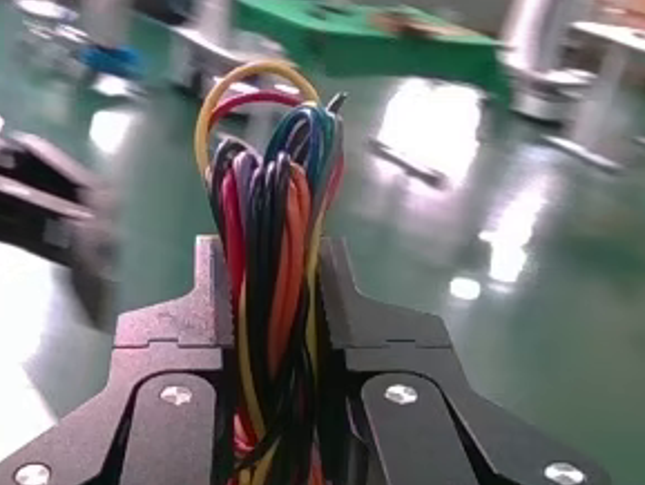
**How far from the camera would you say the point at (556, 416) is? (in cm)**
274.7 centimeters.

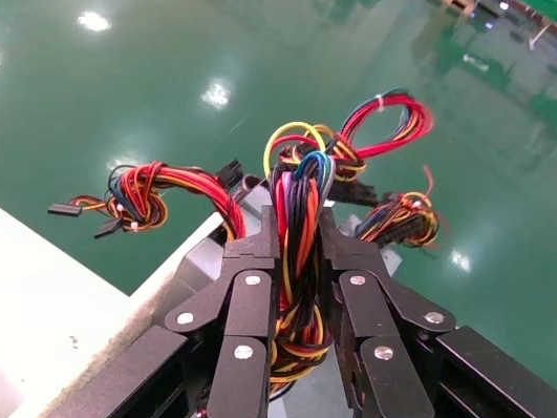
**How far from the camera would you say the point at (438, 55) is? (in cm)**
366.9 centimeters.

